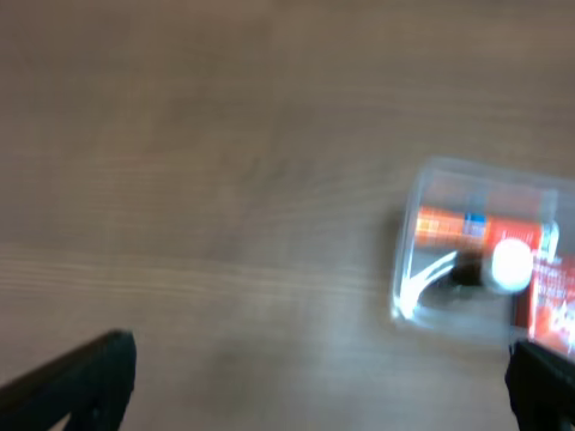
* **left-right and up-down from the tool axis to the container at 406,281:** 8.5 cm to the right; 15.7 cm down
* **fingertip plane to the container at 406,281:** 25.0 cm
